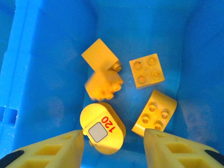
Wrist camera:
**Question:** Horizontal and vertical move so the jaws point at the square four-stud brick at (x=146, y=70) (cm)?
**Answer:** 3.7cm right, then 2.1cm up

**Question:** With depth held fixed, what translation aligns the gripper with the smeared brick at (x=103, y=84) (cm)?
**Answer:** 1.0cm left, then 0.7cm up

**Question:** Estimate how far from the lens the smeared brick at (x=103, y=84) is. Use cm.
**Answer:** ~15.1cm

